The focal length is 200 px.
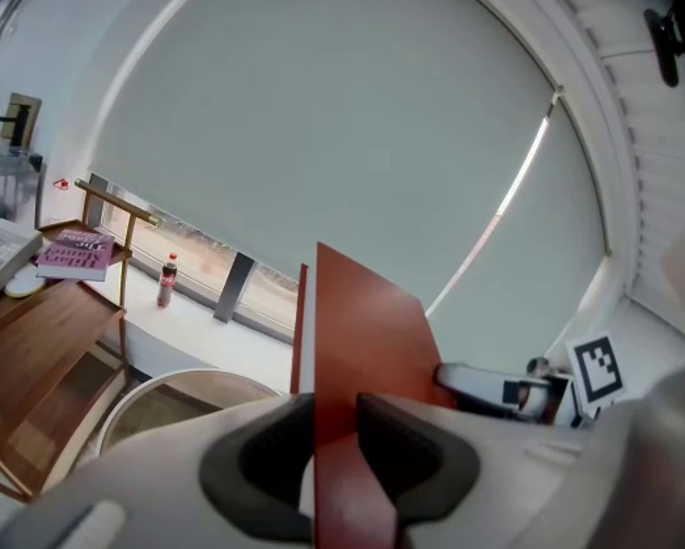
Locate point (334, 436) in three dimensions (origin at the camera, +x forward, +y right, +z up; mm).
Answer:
(89, -4, -90)

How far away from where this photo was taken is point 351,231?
72.3 centimetres

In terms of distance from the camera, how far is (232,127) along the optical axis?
541 millimetres

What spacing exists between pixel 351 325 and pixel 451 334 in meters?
1.09

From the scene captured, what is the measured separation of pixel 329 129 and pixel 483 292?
3.402 ft

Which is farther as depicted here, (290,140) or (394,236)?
(394,236)

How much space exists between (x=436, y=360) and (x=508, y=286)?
116.7cm

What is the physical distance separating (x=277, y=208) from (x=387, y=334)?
636 millimetres

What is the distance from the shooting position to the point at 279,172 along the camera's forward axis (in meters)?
0.62

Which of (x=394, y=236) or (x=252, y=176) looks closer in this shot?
(x=252, y=176)

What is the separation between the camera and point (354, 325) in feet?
0.44

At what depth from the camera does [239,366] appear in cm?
64.9

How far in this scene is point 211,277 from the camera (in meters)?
0.86

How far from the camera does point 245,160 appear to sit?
587mm

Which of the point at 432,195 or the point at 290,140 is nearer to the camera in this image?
the point at 290,140

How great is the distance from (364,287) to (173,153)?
2.778 feet

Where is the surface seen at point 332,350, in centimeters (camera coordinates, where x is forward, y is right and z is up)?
(11.5, -0.6, -4.7)

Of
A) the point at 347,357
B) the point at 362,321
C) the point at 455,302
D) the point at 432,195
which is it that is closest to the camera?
the point at 347,357

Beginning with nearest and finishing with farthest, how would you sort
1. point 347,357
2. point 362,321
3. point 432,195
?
point 347,357, point 362,321, point 432,195

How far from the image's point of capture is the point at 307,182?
2.118ft

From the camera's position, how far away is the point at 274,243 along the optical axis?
690mm

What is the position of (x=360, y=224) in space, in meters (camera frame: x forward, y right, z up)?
(0.721, 0.068, 0.184)

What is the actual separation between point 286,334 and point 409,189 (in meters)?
0.84
